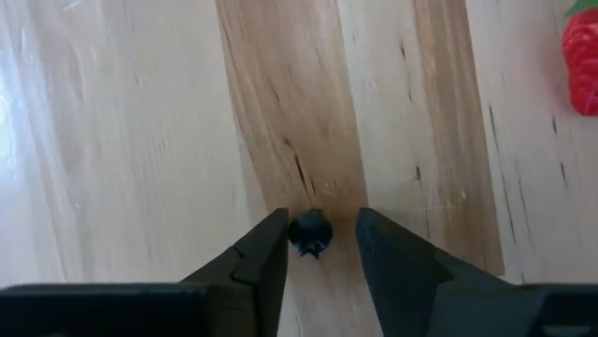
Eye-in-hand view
Input: The small dark berry at [310, 232] to the desk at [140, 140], how far?
Output: ~71 mm
Input: how wide the small dark berry is?
Output: ~14 mm
Input: distance from camera to the small dark berry?
Output: ~103 mm
